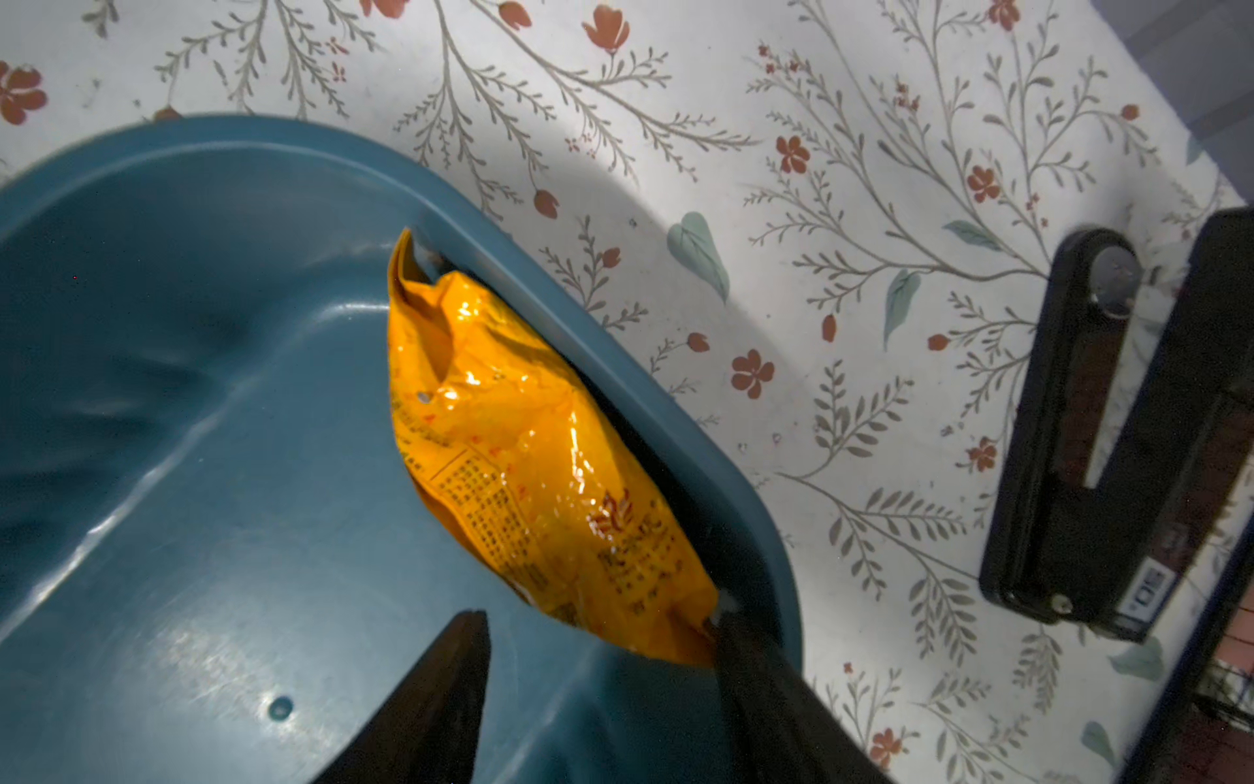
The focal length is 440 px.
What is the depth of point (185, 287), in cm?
9.7
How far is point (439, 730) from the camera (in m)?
0.070
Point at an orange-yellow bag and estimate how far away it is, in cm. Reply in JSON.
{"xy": [533, 483], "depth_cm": 9.5}
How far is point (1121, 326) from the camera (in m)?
0.187
